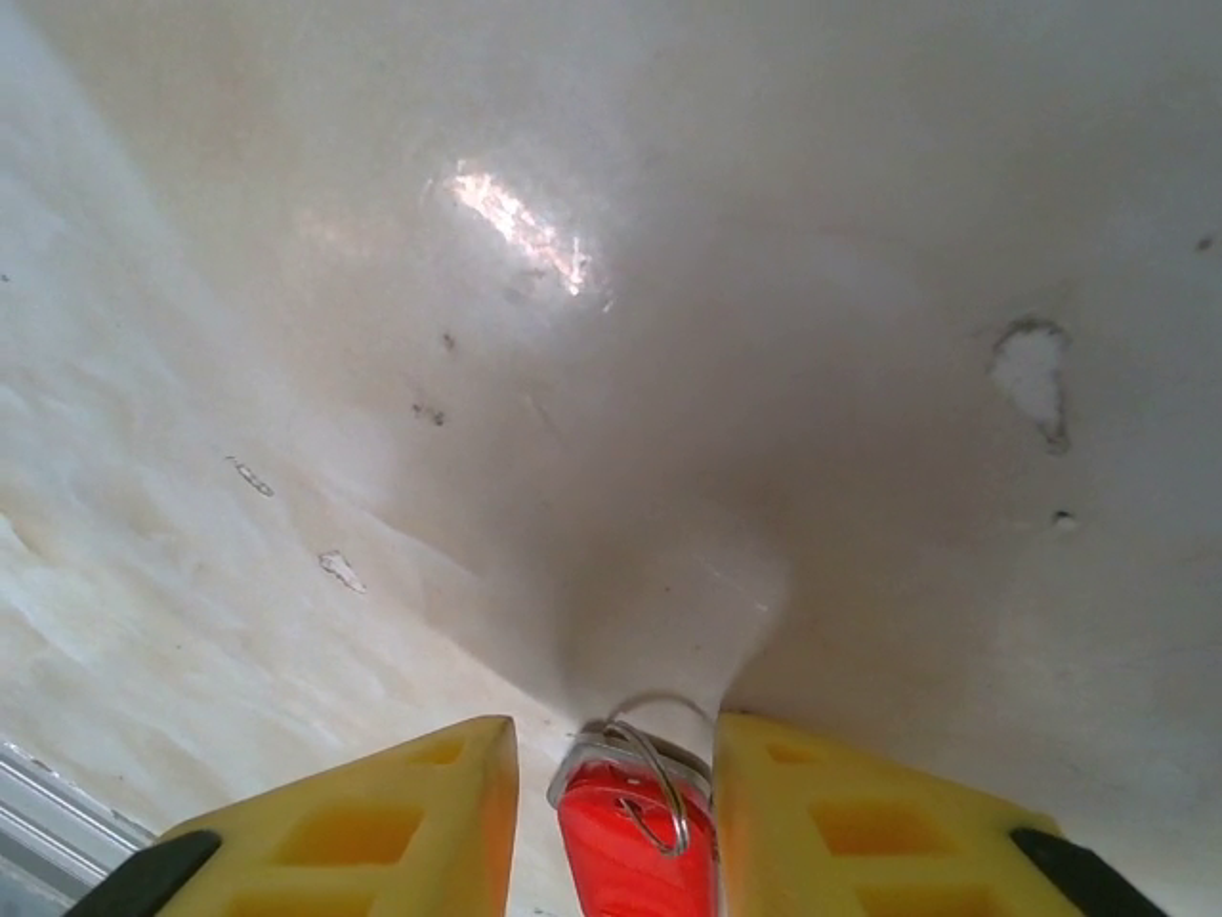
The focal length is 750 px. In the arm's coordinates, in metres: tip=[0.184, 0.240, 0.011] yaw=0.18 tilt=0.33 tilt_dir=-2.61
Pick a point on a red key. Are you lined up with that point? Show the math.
Red key: pixel (631, 851)
Where the gripper would land: (625, 727)
Gap right in the picture: about 0.002 m
Gap up in the picture: about -0.021 m
Picture right, in the arm's axes = (cos(yaw), sin(yaw)) = (cos(0.18), sin(0.18)) = (0.984, 0.179)
Picture up, in the arm's axes = (-sin(yaw), cos(yaw)) = (-0.179, 0.984)
Move = gap right * picture right + gap up * picture up = 0.002 * (0.984, 0.179) + (-0.021) * (-0.179, 0.984) = (0.006, -0.020) m
Goal = tip + move = (0.184, 0.240) + (0.006, -0.020) = (0.190, 0.220) m
Distance to move = sqrt(0.006^2 + (-0.020)^2) = 0.021 m
Lined up (within 0.02 m)? 0.021 >= 0.02, so no
